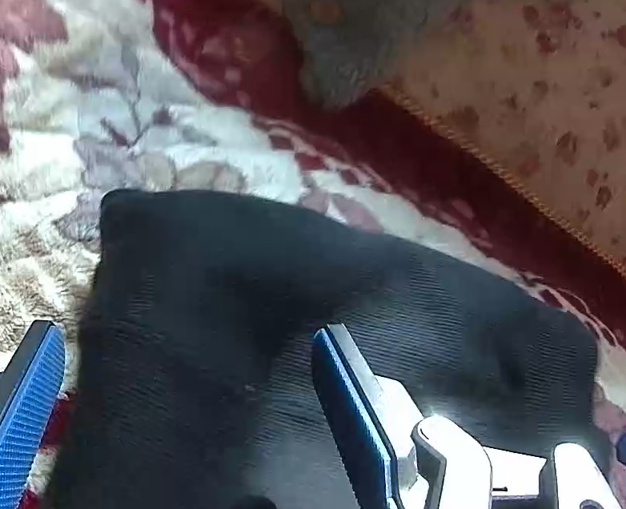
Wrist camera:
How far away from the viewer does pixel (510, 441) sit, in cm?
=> Depth: 19.0 centimeters.
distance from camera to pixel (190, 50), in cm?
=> It's 39.0 centimeters away.
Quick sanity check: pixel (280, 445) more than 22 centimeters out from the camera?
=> Nope
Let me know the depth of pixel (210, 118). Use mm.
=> Somewhere near 374 millimeters.
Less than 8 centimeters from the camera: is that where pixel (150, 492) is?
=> Nope
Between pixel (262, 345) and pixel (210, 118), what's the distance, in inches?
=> Somewhere around 10.2 inches.
